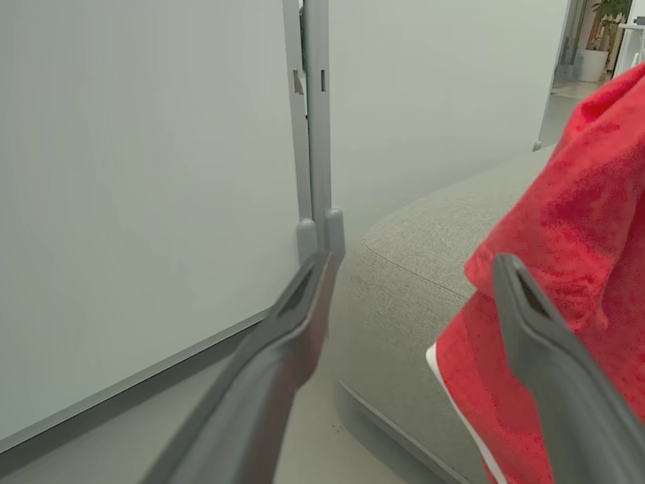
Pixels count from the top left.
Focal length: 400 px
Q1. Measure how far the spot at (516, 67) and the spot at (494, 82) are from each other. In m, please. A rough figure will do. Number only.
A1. 0.11

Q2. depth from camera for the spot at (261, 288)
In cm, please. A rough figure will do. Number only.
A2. 81

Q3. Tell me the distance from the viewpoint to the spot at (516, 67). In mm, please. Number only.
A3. 1026

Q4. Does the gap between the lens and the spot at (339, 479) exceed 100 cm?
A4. no

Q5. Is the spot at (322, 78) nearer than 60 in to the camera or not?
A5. yes

